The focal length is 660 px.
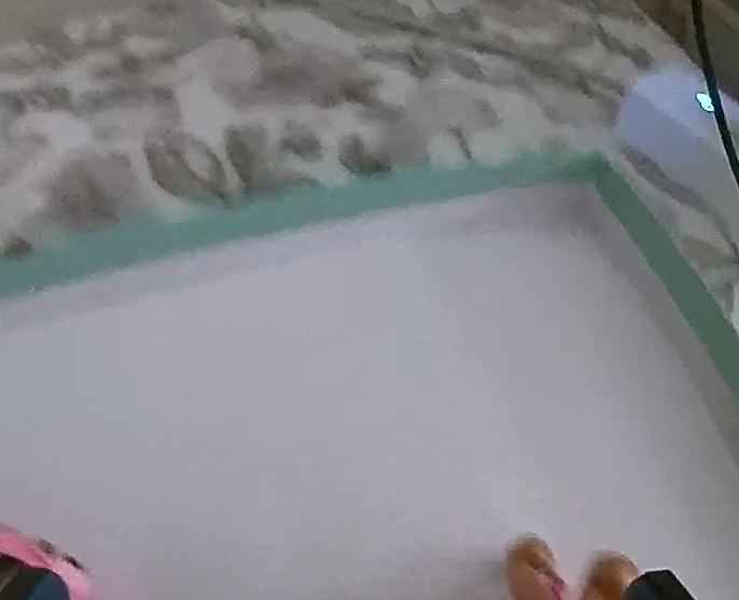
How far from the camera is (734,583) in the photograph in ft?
0.52

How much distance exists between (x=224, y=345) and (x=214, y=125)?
5.10 inches

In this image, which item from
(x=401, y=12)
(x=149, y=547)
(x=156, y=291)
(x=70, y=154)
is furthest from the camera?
(x=401, y=12)

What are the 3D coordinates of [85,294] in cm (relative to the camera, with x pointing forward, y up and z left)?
(21.4, 0.4, 9.7)

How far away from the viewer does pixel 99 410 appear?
0.636ft

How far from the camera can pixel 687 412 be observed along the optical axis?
0.645 feet

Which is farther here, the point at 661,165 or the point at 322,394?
the point at 661,165

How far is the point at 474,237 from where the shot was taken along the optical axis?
0.799ft

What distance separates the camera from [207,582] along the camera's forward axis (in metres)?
0.16

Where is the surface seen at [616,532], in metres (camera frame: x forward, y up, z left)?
(0.171, -0.064, -0.071)

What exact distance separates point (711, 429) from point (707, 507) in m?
0.03

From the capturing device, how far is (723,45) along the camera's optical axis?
423mm

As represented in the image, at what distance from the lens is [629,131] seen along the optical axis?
0.29m

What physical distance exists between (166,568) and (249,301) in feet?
0.31

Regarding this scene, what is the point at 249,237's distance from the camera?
8.72 inches

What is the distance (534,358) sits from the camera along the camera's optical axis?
210 mm

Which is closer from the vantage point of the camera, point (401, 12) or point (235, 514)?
point (235, 514)

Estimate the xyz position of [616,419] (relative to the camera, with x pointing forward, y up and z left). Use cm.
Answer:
(19.5, -3.6, -7.8)

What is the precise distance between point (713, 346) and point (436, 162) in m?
0.14

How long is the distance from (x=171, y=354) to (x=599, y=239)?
161 millimetres

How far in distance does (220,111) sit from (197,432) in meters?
0.17

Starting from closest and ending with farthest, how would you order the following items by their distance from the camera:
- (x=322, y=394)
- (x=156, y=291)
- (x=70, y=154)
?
(x=322, y=394)
(x=156, y=291)
(x=70, y=154)

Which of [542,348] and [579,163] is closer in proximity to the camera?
[542,348]
